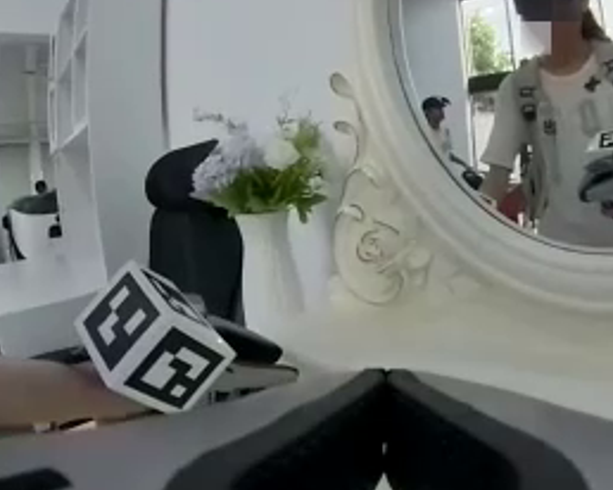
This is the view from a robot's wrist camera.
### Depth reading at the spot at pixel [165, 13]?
~107.4 cm

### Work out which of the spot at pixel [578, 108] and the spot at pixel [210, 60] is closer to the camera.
The spot at pixel [578, 108]

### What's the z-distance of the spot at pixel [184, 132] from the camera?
~102.7 cm

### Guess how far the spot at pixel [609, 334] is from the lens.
~25.7 cm

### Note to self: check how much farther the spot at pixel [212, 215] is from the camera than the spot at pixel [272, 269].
~30.8 cm

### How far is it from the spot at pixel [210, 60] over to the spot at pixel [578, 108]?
~79.0 cm

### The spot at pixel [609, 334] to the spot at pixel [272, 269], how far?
~41.2 cm

